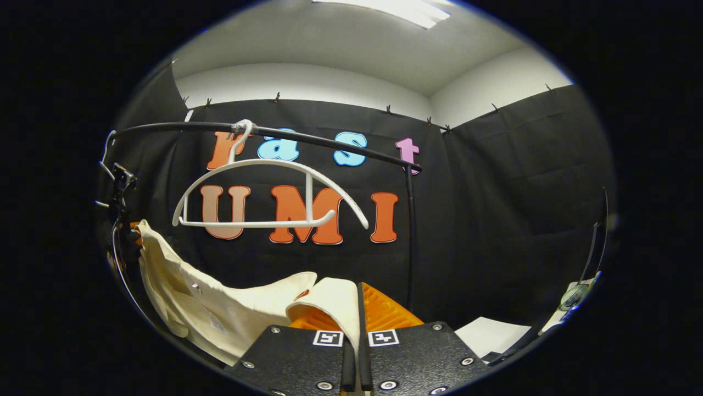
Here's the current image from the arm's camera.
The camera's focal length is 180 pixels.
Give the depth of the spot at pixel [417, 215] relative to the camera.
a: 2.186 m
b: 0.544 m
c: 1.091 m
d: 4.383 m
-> c
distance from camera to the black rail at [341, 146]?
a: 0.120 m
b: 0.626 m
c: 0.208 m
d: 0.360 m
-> d
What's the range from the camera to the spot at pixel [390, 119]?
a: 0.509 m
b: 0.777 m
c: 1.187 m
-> c
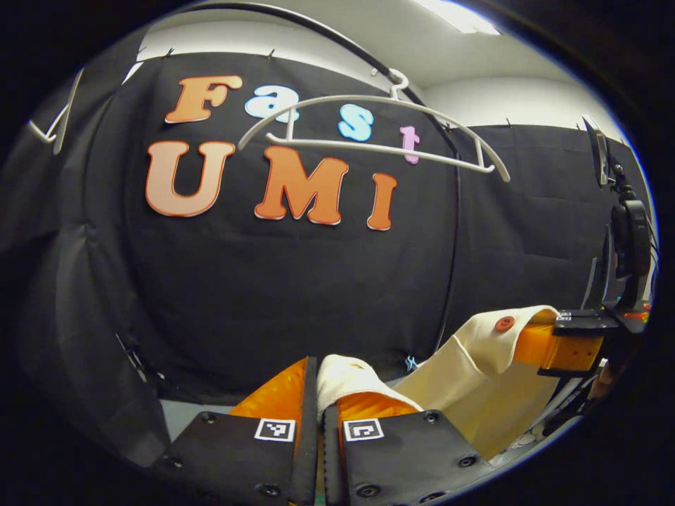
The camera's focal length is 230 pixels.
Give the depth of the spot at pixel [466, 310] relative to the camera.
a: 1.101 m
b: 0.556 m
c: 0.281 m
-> a
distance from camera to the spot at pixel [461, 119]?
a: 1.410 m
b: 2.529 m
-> a
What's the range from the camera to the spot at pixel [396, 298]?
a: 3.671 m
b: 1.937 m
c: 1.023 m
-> c
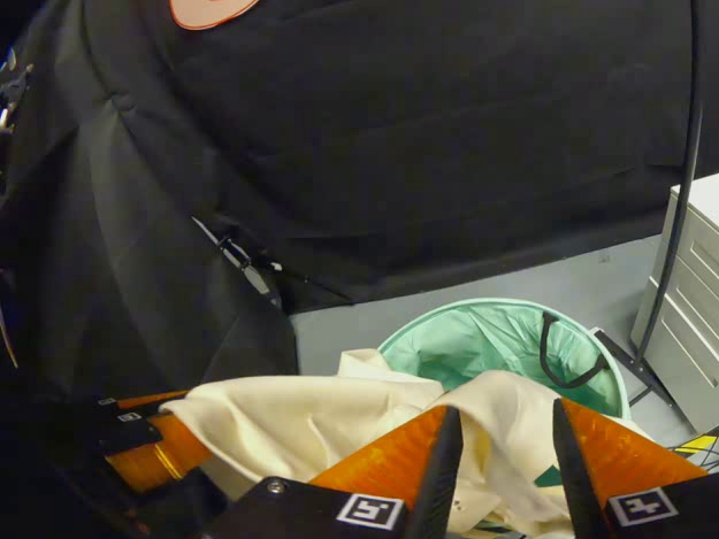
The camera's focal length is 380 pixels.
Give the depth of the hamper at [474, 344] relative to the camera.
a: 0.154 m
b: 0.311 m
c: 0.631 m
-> c
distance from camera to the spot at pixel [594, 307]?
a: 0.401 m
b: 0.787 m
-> b
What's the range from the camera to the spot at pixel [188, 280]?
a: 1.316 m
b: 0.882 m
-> b
